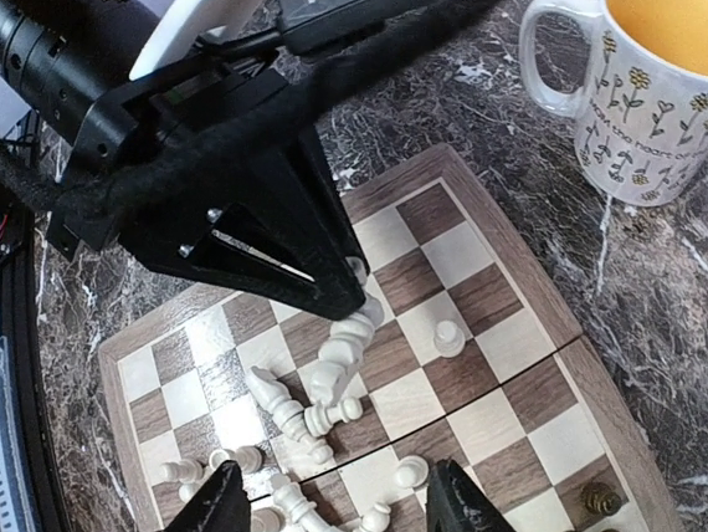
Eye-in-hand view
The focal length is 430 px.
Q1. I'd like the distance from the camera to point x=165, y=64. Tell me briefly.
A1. Approximately 10.3cm.

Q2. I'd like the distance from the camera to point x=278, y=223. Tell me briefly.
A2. Approximately 12.7cm.

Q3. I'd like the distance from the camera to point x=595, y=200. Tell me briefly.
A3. Approximately 24.1cm.

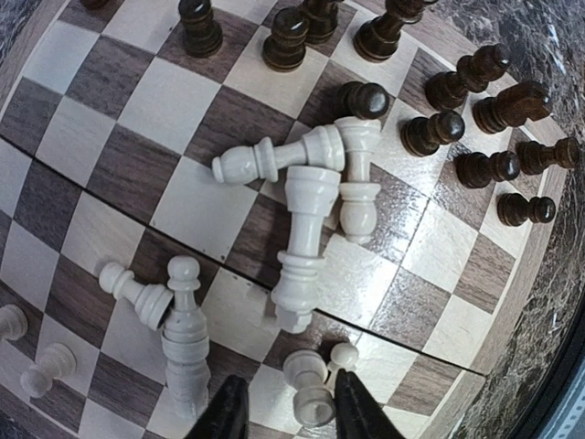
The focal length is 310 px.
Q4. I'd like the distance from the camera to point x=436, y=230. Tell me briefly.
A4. Approximately 11.7cm.

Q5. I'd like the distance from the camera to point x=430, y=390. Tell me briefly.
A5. Approximately 12.2cm.

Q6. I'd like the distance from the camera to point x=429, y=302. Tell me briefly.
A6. Approximately 11.9cm.

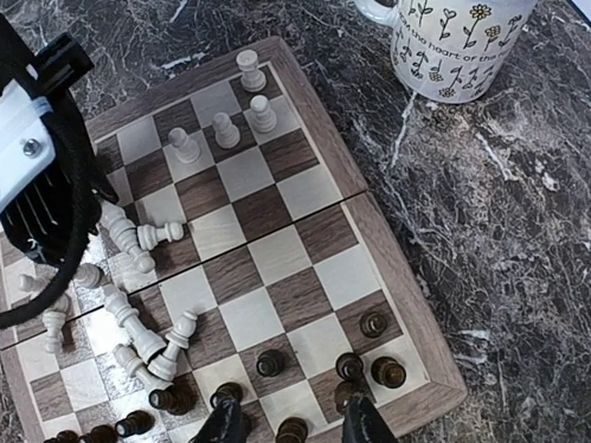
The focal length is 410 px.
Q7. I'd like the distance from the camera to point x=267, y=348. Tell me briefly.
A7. Approximately 22.7cm.

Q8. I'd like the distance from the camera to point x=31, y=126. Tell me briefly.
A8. Approximately 12.8cm.

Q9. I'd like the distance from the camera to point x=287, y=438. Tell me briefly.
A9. Approximately 18.1cm.

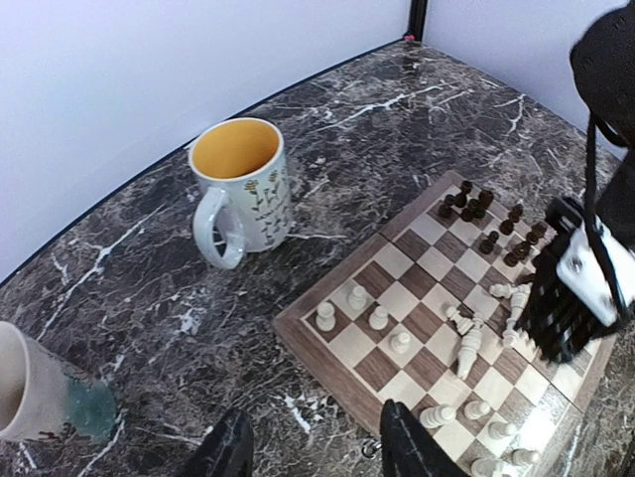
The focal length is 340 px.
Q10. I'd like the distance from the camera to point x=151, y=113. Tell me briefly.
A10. Approximately 43.1cm.

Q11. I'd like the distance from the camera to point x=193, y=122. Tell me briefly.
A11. Approximately 49.5cm.

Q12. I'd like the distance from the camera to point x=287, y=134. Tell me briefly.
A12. Approximately 48.1cm.

